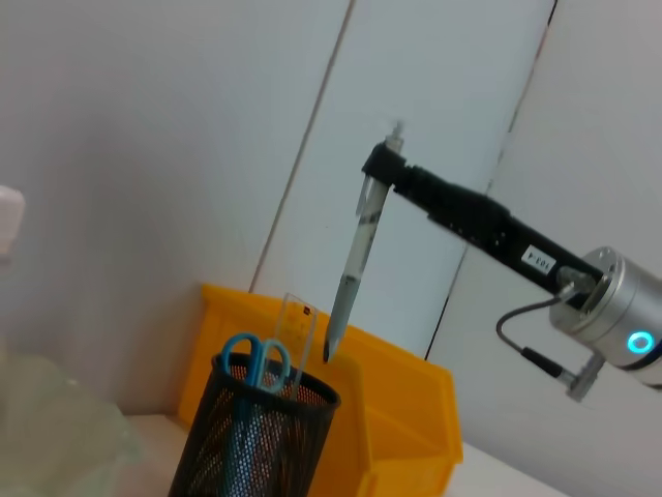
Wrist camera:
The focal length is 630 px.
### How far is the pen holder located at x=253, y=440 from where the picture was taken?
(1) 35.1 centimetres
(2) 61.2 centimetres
1

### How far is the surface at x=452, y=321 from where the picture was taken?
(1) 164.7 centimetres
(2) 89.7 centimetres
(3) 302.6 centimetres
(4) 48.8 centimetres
2

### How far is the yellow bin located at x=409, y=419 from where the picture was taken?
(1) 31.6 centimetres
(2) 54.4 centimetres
2

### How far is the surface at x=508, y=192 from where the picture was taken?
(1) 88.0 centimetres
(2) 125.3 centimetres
1

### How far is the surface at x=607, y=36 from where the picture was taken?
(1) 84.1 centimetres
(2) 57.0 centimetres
1

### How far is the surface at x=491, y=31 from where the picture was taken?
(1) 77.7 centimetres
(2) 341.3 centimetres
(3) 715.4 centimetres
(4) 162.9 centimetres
1

